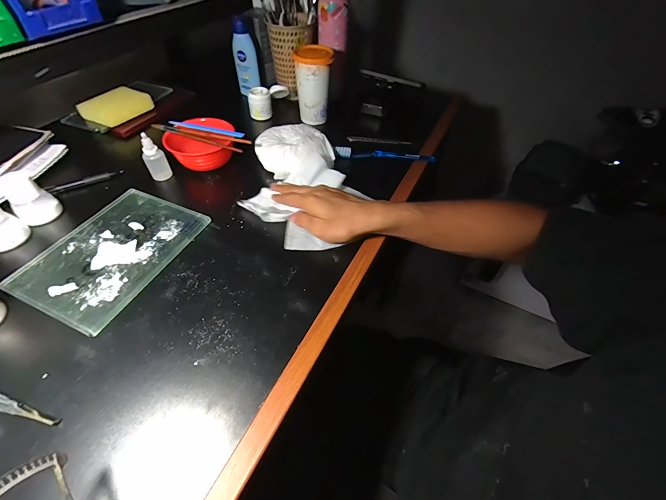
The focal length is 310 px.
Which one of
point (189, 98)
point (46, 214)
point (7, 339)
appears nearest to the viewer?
point (7, 339)

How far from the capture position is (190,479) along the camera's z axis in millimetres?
264

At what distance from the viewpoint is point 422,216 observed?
1.298 ft

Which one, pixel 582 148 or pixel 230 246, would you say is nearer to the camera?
pixel 230 246

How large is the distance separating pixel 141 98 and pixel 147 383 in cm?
55.4

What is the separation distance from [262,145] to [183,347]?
0.344 m

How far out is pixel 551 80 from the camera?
2.403 ft

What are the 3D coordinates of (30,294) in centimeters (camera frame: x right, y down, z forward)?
(-35.1, 5.1, 36.0)

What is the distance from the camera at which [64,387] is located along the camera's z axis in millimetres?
304

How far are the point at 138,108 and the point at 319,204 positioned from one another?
0.458m

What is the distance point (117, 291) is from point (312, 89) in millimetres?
465

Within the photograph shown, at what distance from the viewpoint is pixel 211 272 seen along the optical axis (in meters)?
0.397

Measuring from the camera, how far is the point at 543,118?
90.8 centimetres

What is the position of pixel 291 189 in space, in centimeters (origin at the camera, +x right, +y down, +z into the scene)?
(-6.3, -9.3, 47.5)

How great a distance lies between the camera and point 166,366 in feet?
1.050

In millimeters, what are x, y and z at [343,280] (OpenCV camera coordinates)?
(13, 38, 391)

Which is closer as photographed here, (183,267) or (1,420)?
(1,420)

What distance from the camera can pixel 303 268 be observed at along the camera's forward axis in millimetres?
406

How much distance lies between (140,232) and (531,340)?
1.325 meters

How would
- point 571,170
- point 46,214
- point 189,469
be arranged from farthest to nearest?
point 571,170 → point 46,214 → point 189,469

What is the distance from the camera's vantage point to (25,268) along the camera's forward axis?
38.4 centimetres

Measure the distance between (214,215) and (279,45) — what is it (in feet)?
1.316

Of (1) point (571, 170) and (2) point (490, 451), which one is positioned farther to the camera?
(1) point (571, 170)
